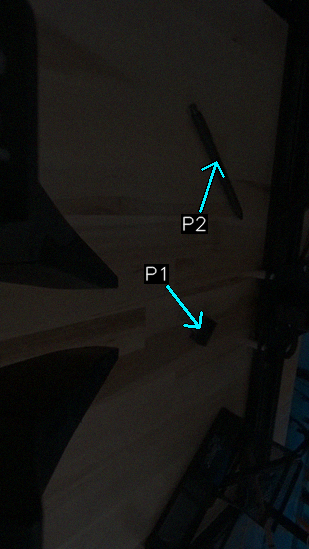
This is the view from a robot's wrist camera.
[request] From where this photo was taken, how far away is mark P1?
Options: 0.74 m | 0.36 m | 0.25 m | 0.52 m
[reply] 0.36 m
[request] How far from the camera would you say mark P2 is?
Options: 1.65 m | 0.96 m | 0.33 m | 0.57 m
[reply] 0.33 m
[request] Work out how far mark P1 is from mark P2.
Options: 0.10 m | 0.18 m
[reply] 0.18 m
